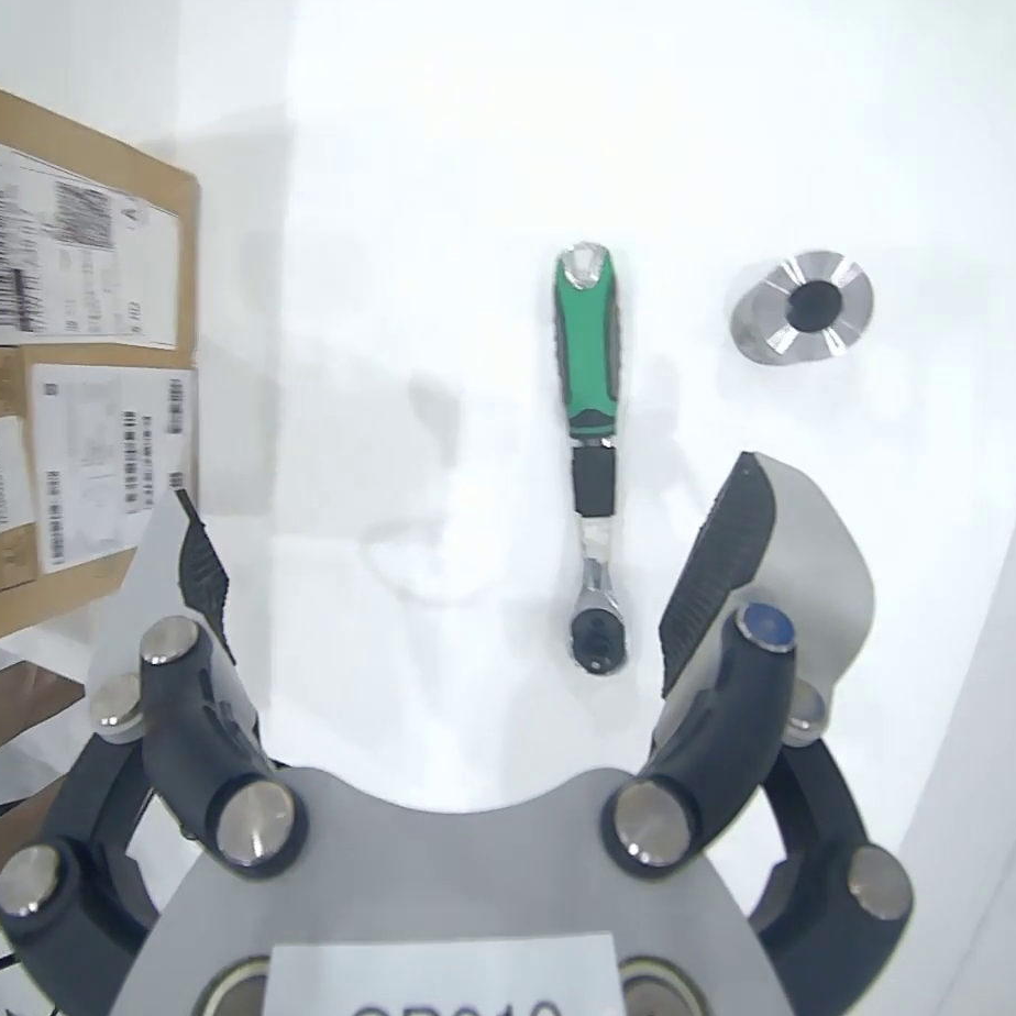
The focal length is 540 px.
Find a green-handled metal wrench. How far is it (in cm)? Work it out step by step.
Position in the image: (585, 282)
Opposite edges: (583, 243), (603, 675)
Span in the image = sqrt((603 - 583)^2 + (675 - 243)^2) = 432 px
Actual span ≈ 19.5 cm
Depth = focal length * actual span / span in the image = 540 * 19.5 / 432 = 24.4 cm
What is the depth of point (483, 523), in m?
0.277
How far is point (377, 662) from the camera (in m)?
0.305
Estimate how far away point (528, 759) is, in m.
0.286
